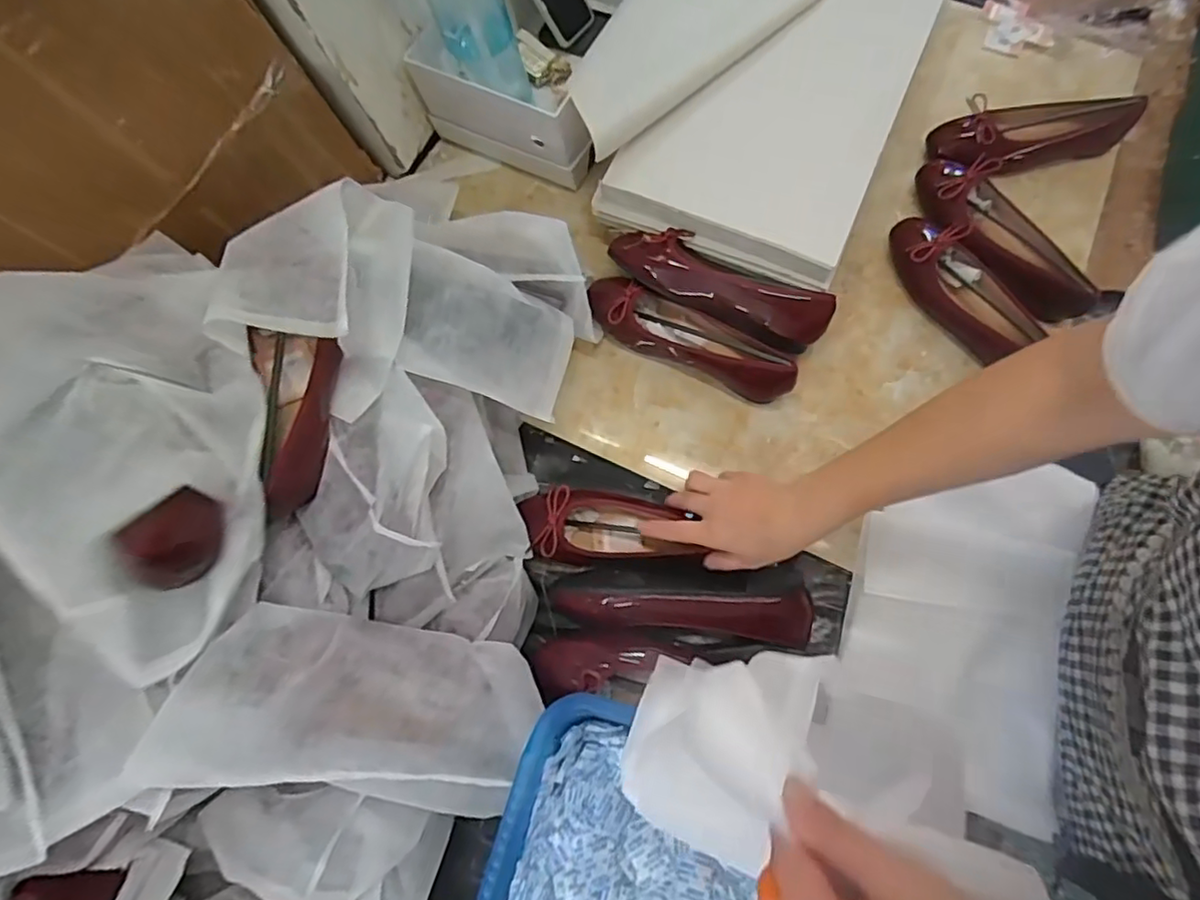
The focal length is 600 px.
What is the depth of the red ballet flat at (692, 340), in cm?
64.8
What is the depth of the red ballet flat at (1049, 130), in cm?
73.2
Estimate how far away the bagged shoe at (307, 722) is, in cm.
45.0
